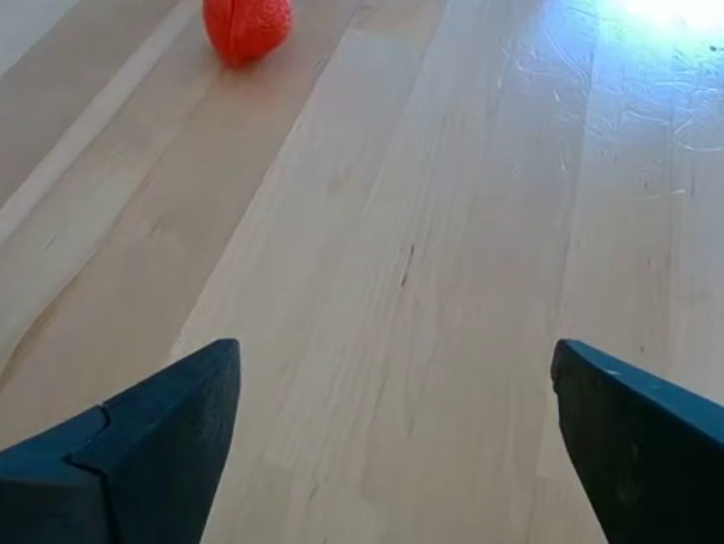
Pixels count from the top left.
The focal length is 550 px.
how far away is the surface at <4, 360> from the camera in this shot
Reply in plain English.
The range from the camera to the surface at <4, 360> is 18.7 cm.

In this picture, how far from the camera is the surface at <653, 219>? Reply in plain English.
The depth of the surface at <653, 219> is 27.5 cm.

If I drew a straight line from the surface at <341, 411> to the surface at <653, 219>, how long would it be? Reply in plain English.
distance from the surface at <341, 411> to the surface at <653, 219> is roughly 18.4 cm

